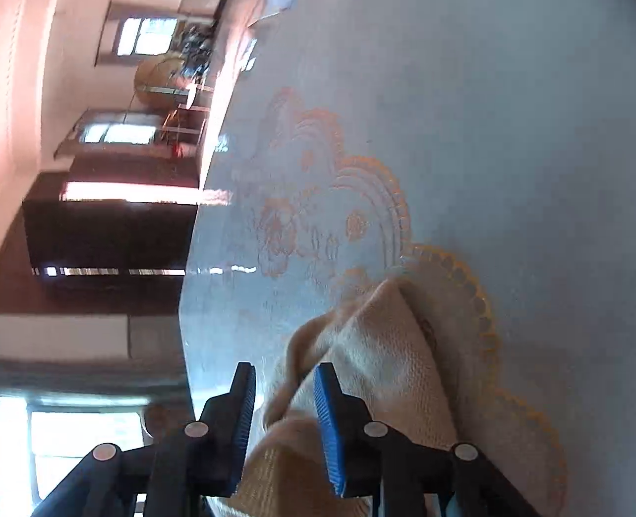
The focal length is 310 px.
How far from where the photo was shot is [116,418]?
217.6 cm

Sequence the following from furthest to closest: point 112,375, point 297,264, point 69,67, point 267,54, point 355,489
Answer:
point 69,67 → point 112,375 → point 267,54 → point 297,264 → point 355,489

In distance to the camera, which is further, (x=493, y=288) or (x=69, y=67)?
(x=69, y=67)

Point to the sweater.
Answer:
(368, 366)

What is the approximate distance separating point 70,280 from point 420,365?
3.981 metres

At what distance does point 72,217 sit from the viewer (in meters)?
2.631

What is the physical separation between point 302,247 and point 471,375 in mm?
190

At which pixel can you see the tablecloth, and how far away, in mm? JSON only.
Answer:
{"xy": [487, 117], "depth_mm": 131}

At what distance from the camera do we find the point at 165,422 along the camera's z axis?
7.585 ft

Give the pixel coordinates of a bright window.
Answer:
[66,439]

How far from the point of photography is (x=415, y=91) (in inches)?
6.61

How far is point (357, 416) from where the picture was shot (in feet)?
0.287

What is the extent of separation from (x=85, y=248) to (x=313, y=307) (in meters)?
3.777

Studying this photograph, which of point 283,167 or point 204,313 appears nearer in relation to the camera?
point 283,167

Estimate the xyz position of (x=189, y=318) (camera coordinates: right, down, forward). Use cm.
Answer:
(-36.7, 17.0, 81.3)

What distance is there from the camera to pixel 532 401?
0.098 meters

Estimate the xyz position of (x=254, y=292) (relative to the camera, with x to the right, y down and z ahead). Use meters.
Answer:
(-0.080, 0.042, 0.382)

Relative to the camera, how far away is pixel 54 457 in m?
1.528

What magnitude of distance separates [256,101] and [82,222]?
3.461 meters

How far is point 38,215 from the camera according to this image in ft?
7.667
